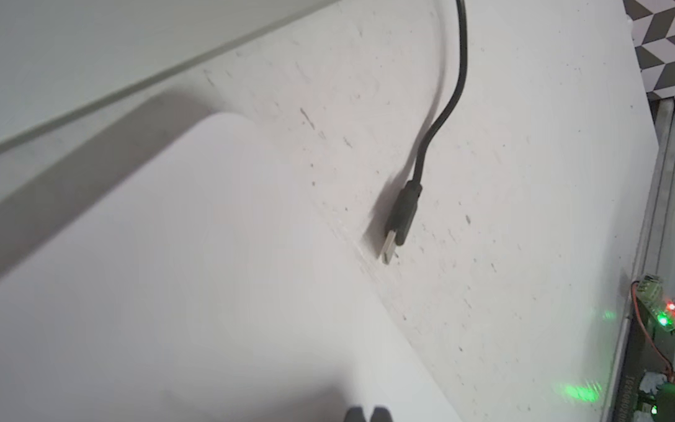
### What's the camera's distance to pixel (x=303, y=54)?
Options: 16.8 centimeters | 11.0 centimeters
11.0 centimeters

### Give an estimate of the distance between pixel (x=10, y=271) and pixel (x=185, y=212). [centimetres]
2.7 centimeters

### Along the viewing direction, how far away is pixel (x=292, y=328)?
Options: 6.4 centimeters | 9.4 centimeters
9.4 centimeters

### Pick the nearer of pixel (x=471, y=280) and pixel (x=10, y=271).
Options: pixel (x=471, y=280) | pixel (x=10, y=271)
pixel (x=10, y=271)

